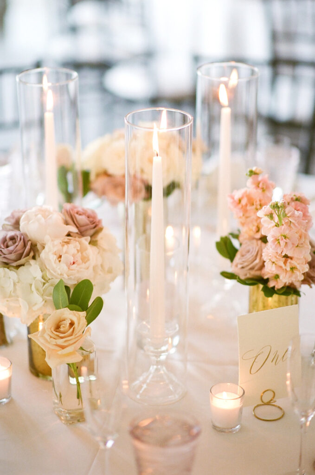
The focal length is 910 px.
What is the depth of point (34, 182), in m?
1.638
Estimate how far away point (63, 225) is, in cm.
126.9
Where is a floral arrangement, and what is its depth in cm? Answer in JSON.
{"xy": [68, 326], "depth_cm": 120.4}
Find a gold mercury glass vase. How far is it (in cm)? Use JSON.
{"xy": [37, 351], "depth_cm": 133.3}
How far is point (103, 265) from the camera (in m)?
1.297
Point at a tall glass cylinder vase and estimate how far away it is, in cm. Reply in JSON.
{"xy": [158, 253], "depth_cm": 128.0}
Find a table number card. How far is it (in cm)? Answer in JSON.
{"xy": [265, 350], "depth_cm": 128.5}
